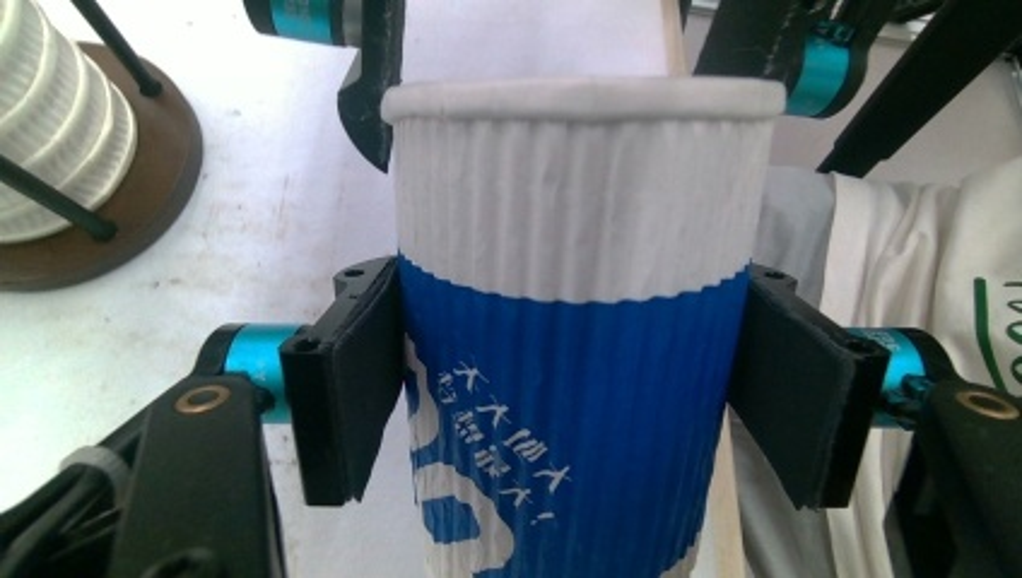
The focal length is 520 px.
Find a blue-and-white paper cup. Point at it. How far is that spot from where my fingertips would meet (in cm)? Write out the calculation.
Where the fingertips would meet: at (559, 317), depth ≈ 11.2 cm
Blue-and-white paper cup: at (579, 350), depth ≈ 6.8 cm
Ahead = object depth − fingertip depth = 6.8 − 11.2 = -4.4 cm
Right of the fingertips ≈ -0.2 cm
Down from the fingertips ≈ 0.2 cm
Total distance = √(ahead² + right² + down²) = √((-4.4)² + (-0.2)² + 0.2²) = 4.4 cm
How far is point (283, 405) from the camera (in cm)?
7.8
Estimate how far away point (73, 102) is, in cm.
16.9
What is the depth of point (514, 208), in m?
0.063
